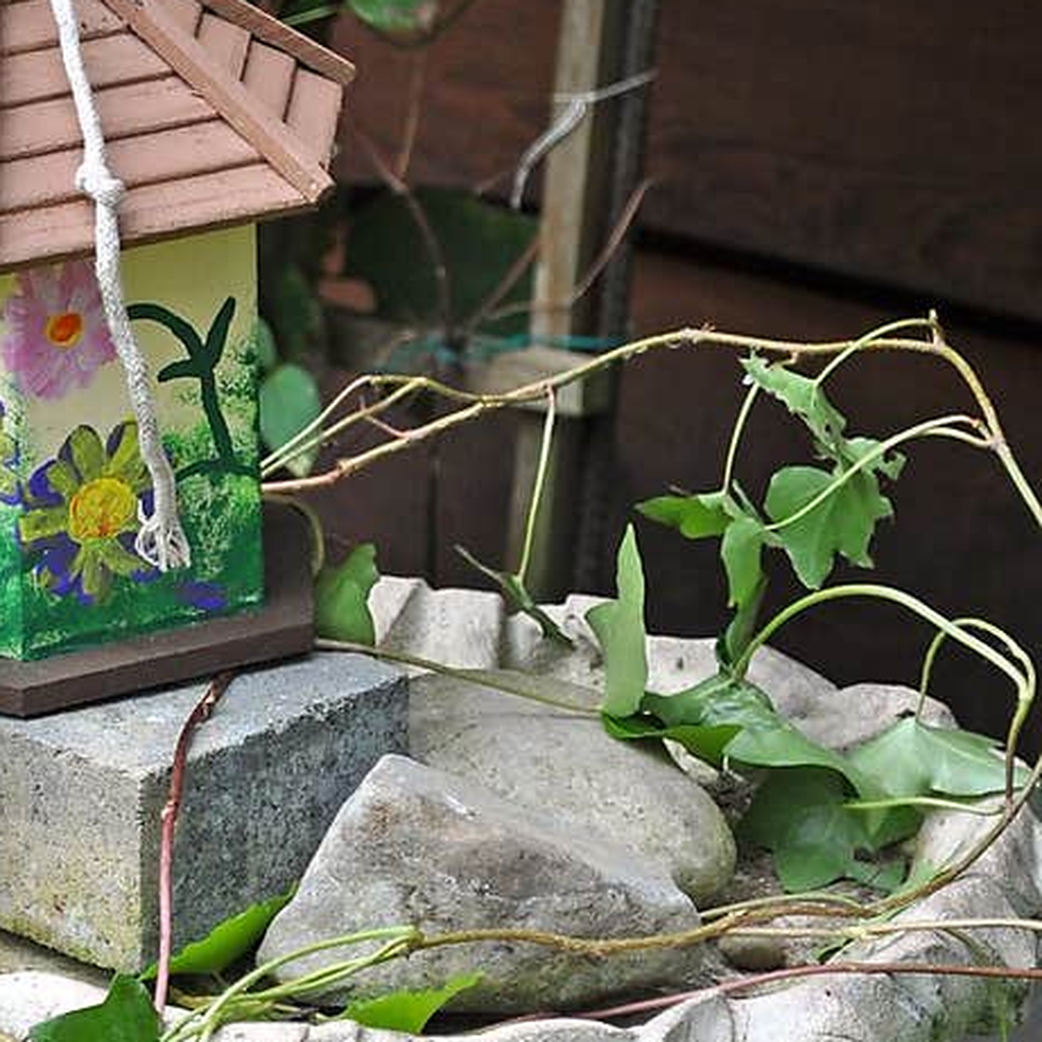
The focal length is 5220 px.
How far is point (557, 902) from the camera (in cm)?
124.9
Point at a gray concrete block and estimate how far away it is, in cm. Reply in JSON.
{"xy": [66, 785], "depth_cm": 126.3}
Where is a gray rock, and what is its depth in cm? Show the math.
Pixel: (484, 887)
Edges: (313, 862), (706, 957)
Apparent size = √((706 - 313)² + (957 - 862)²) = 404 px
True size ≈ 9.7 cm
Distance = focal length × true size / apparent size = 5220 × 9.7 / 404 = 125.3 cm
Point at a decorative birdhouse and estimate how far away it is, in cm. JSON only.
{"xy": [28, 256], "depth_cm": 123.9}
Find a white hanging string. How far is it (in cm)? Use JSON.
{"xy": [98, 170], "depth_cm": 124.1}
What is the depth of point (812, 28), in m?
1.995
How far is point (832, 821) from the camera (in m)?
1.338
